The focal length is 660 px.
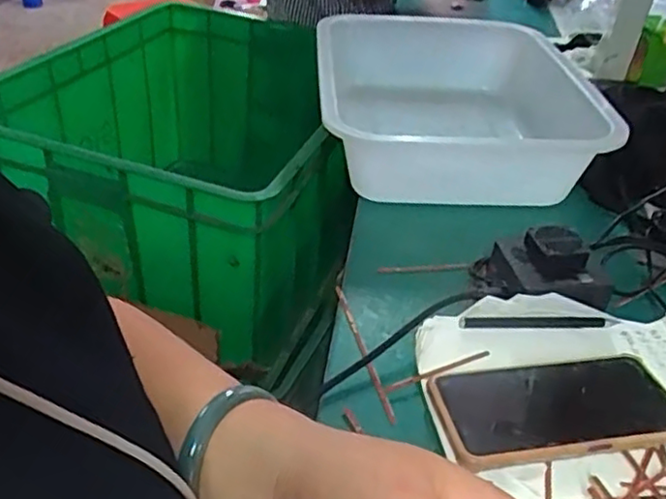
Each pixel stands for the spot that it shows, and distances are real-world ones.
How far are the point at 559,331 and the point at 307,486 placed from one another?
351 mm

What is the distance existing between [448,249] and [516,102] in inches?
13.29

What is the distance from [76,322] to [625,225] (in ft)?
1.767

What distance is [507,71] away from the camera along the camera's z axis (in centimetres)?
89.9

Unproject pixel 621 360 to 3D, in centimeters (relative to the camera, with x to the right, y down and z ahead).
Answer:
(21.3, 8.2, 49.1)

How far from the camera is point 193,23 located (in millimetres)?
1367

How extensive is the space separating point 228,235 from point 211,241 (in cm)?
2.9

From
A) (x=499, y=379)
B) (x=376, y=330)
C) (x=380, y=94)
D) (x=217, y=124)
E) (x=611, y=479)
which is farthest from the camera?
(x=217, y=124)

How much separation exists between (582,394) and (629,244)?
213 millimetres

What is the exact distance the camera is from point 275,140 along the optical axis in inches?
55.96

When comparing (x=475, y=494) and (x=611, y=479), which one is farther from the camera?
(x=611, y=479)

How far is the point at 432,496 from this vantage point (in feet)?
0.685

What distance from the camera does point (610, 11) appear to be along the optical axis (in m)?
1.249

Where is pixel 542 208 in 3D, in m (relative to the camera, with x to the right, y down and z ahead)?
(0.227, -0.045, 0.720)

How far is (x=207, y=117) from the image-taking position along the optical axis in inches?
57.55

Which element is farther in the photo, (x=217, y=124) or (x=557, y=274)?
(x=217, y=124)

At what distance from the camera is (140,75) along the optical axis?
49.78 inches

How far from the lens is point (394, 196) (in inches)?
27.00

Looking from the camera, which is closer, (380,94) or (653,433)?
(653,433)

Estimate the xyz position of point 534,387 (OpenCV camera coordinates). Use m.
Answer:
(0.140, 0.096, 0.462)

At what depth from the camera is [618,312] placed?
1.830 ft

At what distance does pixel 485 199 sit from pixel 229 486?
0.469 m

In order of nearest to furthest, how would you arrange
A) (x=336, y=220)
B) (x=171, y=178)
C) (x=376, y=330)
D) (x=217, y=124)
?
(x=376, y=330) < (x=171, y=178) < (x=336, y=220) < (x=217, y=124)
